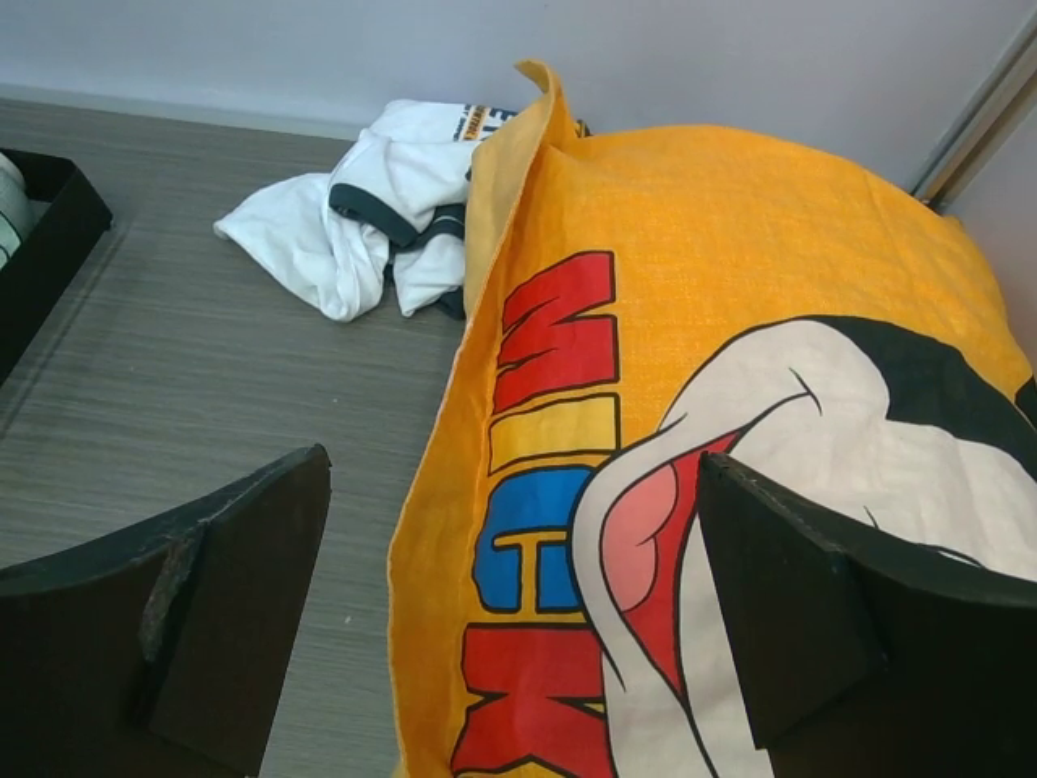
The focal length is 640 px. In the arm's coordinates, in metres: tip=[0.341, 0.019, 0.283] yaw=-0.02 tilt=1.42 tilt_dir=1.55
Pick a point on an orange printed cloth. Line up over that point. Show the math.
Orange printed cloth: at (729, 243)
Where the gripper would land: (507, 593)
Gap right in the image ≈ 0.108 m
Gap up in the image ≈ 0.163 m
Image right, in the arm's axes = (cos(yaw), sin(yaw)) = (cos(-0.02), sin(-0.02)) = (1.000, -0.020)
Image up, in the arm's axes = (-sin(yaw), cos(yaw)) = (0.020, 1.000)
Move = gap right × image right + gap up × image up = 0.108 × (1.000, -0.020) + 0.163 × (0.020, 1.000) = (0.111, 0.161) m
Target = tip + move = (0.341, 0.019) + (0.111, 0.161) = (0.452, 0.180) m
Length of the move = √(0.111² + 0.161²) = 0.196 m
Lined up already (within 0.02 m)? 0.196 ≥ 0.02, so no
